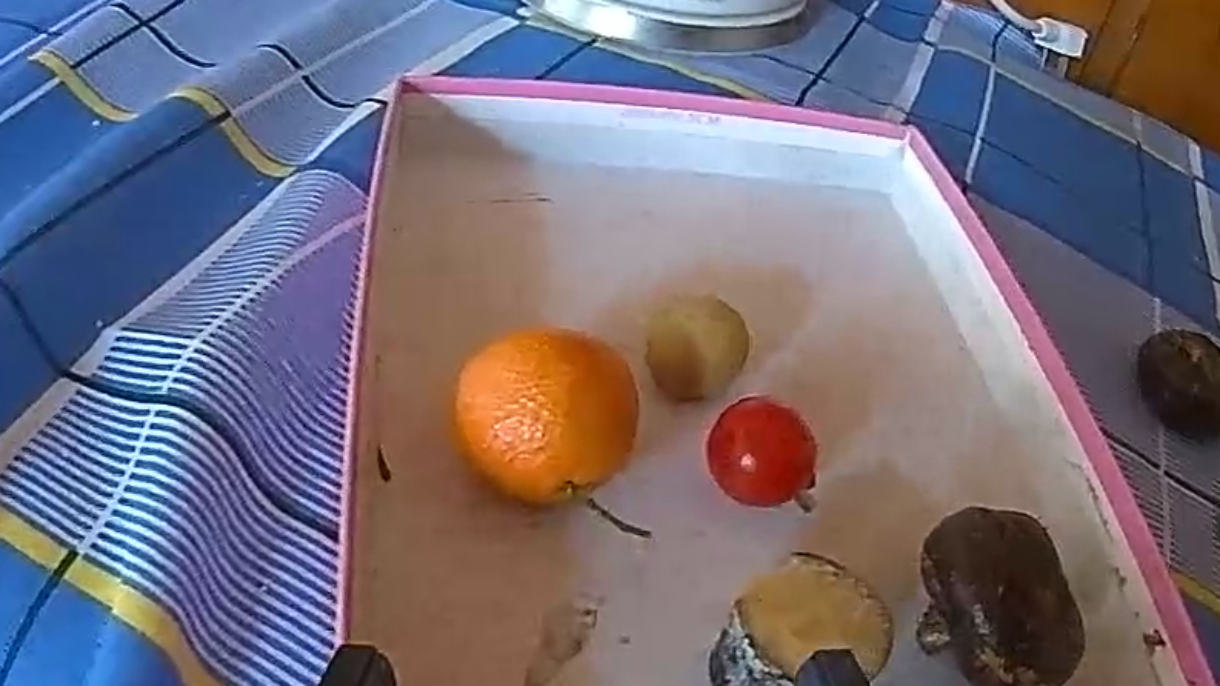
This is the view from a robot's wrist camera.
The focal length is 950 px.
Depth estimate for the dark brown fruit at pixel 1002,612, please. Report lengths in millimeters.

180 mm.

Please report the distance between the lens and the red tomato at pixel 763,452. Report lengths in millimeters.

214 mm.

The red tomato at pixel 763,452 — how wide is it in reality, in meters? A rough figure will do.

0.03 m.

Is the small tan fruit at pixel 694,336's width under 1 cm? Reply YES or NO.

NO.

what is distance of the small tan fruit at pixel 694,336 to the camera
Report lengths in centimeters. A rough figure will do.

24 cm.

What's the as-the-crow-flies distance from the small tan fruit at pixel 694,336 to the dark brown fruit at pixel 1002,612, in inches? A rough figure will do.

4 in.

